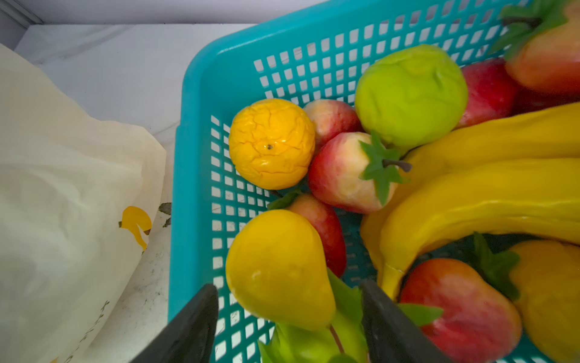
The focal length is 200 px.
### For a 9.4 centimetres opening, is the yellow fruit seen at (272, 126) narrow enough?
yes

### Estimate the true distance between the yellow fruit seen at (272, 126) and the green fruit seen at (411, 88). Give it in centimetres.
My estimate is 9.2 centimetres.

### How far from the camera would you say the green fruit seen at (411, 88) is? Give it in centimetres.
About 12.9 centimetres from the camera.

